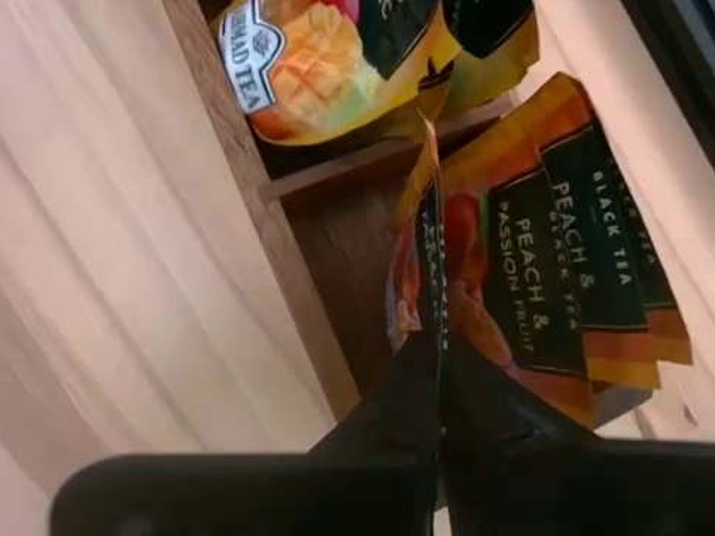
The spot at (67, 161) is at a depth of one hundred sixty-two millimetres.
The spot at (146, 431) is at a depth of one hundred sixty millimetres.
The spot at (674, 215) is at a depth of one hundred eighty-six millimetres.
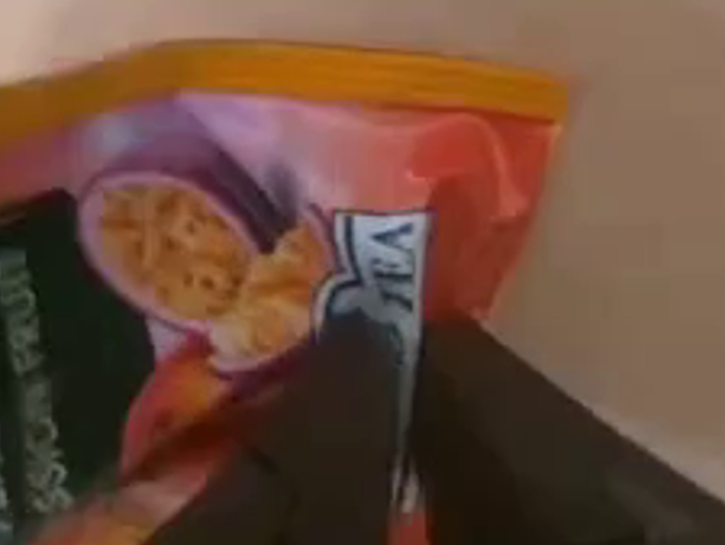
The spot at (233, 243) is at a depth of one hundred seven millimetres.
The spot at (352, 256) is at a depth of one hundred five millimetres.
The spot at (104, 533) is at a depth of one hundred eighteen millimetres.
